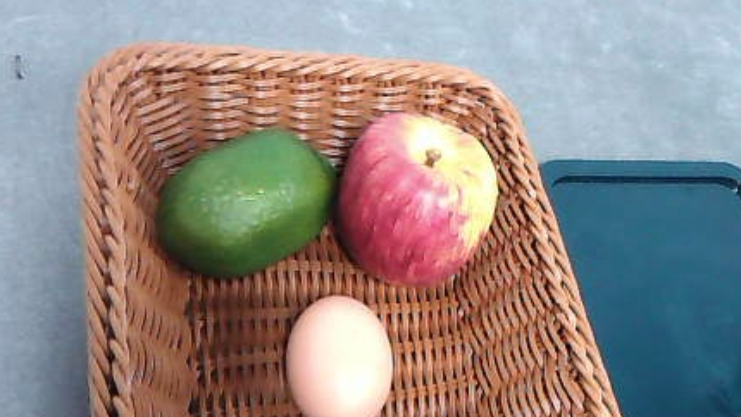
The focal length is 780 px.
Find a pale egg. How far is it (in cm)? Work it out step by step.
Position in the image: (336, 350)
Edges: (286, 365), (392, 365)
Apparent span = 392 − 286 = 106 px
True span ≈ 4.3 cm
Distance from the camera = focal length × true span / apparent span = 780 × 4.3 / 106 = 31.6 cm
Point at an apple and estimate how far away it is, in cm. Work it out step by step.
Position in the image: (417, 186)
Edges: (380, 275), (450, 126)
Apparent span = √((450 − 380)² + (275 − 126)²) = 165 px
True span ≈ 7.5 cm
Distance from the camera = focal length × true span / apparent span = 780 × 7.5 / 165 = 35.5 cm
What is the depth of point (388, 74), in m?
0.38
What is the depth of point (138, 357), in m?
0.28
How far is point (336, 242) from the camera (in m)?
0.38
